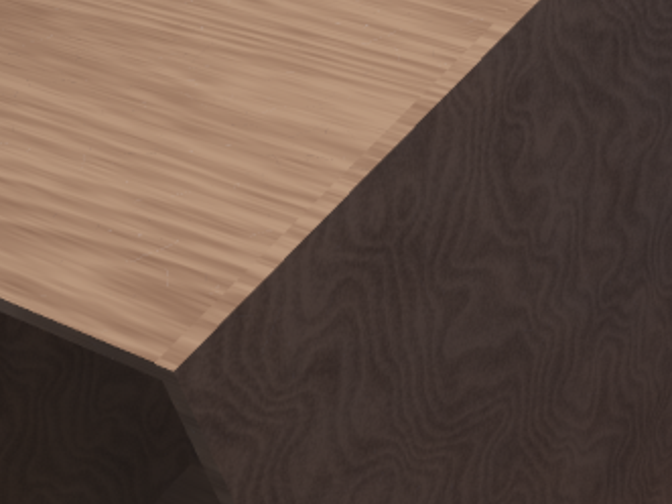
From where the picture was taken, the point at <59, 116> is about 45.8 cm away.
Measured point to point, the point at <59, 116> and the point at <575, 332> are 18.4 cm apart.
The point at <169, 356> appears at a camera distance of 36.9 cm.
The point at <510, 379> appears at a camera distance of 49.1 cm.
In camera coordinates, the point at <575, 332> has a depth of 51.8 cm.
